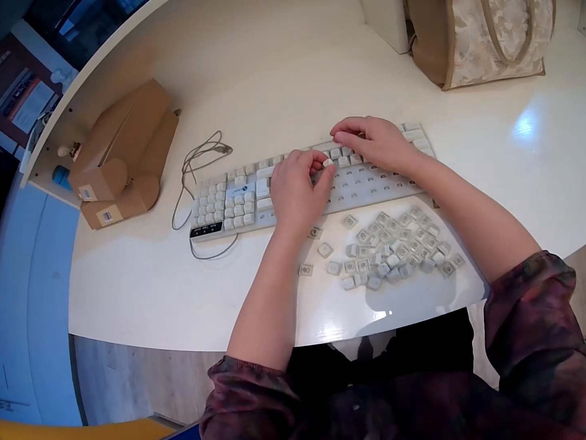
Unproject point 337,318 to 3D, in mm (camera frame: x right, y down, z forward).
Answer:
(58, 129, 304)

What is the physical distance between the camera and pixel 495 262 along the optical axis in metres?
0.205

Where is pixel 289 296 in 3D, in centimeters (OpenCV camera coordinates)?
(-0.5, 9.8, 30.7)

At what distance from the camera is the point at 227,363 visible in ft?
0.889

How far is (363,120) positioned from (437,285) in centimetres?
24.0

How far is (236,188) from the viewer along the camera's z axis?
0.417 m

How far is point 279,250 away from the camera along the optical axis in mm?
308

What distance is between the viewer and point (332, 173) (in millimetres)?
351

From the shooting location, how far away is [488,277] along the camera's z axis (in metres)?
0.219

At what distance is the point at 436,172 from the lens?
0.253 metres

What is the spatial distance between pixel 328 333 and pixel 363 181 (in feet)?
0.705

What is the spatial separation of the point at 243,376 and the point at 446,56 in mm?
545

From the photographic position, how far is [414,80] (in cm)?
38.7

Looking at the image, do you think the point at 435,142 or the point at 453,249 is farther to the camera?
the point at 435,142

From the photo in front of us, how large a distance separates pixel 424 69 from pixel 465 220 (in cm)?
33.3

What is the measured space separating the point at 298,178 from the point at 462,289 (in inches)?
10.33

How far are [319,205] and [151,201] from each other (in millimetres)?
410

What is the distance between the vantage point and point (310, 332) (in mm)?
309

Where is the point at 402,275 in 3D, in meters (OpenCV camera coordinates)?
(0.136, 0.069, 0.283)
